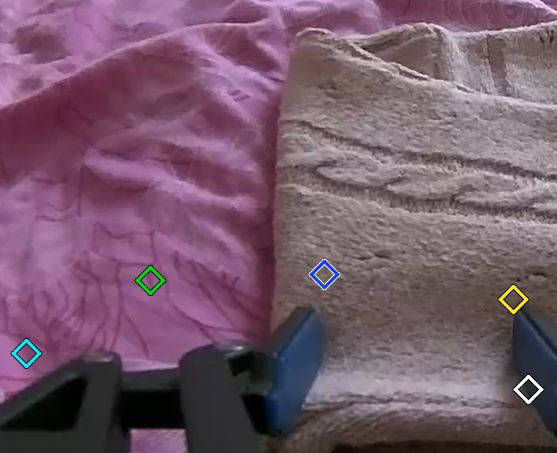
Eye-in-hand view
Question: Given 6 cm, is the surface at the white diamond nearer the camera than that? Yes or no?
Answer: no

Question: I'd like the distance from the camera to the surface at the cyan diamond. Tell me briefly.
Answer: Roughly 17.4 cm from the viewpoint.

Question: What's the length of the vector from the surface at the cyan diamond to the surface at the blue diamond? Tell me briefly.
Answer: The distance is about 9.6 cm.

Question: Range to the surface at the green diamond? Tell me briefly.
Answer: Somewhere near 18.7 cm.

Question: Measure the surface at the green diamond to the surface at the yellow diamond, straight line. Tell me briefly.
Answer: ~10.9 cm

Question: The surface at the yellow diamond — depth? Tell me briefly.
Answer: Close to 15.8 cm.

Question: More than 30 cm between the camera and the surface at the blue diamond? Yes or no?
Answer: no

